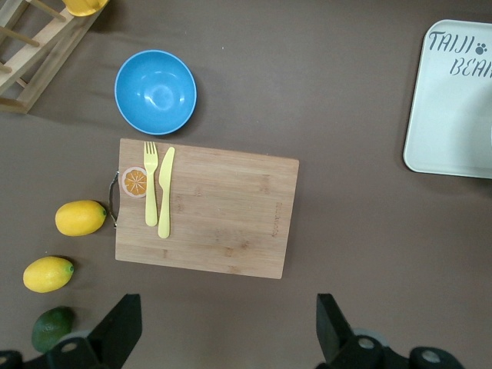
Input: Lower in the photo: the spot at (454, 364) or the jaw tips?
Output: The spot at (454, 364).
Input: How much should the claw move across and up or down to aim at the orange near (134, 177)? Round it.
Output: 8 inches left; 2 inches up.
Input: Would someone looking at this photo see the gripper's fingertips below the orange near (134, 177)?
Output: Yes.
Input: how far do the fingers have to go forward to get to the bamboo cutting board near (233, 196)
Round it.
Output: 16 inches.
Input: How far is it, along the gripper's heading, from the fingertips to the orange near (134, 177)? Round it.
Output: 15 inches.
